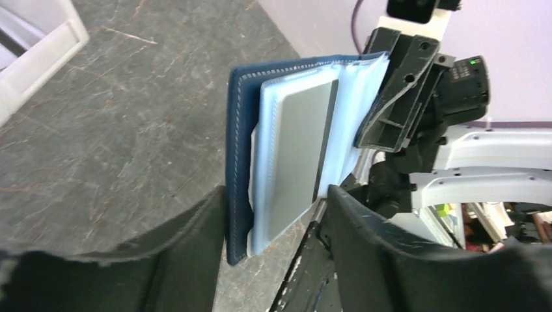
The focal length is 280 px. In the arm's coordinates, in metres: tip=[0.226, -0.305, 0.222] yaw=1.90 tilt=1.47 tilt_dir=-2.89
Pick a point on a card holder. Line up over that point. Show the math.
Card holder: at (250, 75)
Spot straight below the gripper: (276, 191)
Gap right in the image ≈ -0.047 m
Gap up in the image ≈ 0.019 m
Image right, in the arm's axes = (cos(yaw), sin(yaw)) = (cos(1.90), sin(1.90)) = (-0.323, 0.946)
Image up, in the arm's axes = (-sin(yaw), cos(yaw)) = (-0.946, -0.323)
Move = gap right · image right + gap up · image up = -0.047 · (-0.323, 0.946) + 0.019 · (-0.946, -0.323) = (-0.003, -0.051) m
New position = tip + move = (0.226, -0.305) + (-0.003, -0.051) = (0.223, -0.356) m
Distance to move = √((-0.003)² + (-0.051)²) = 0.051 m
Lined up before the move (within 0.02 m)? 0.051 ≥ 0.02, so no
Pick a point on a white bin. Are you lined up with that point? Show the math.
White bin: at (41, 23)
Spot straight below the gripper: (276, 191)
Gap right in the image ≈ -0.167 m
Gap up in the image ≈ 0.209 m
Image right, in the arm's axes = (cos(yaw), sin(yaw)) = (cos(1.90), sin(1.90)) = (-0.323, 0.946)
Image up, in the arm's axes = (-sin(yaw), cos(yaw)) = (-0.946, -0.323)
Move = gap right · image right + gap up · image up = -0.167 · (-0.323, 0.946) + 0.209 · (-0.946, -0.323) = (-0.144, -0.225) m
New position = tip + move = (0.226, -0.305) + (-0.144, -0.225) = (0.082, -0.530) m
Distance to move = √((-0.144)² + (-0.225)²) = 0.267 m
Lined up (within 0.02 m)? 0.267 ≥ 0.02, so no
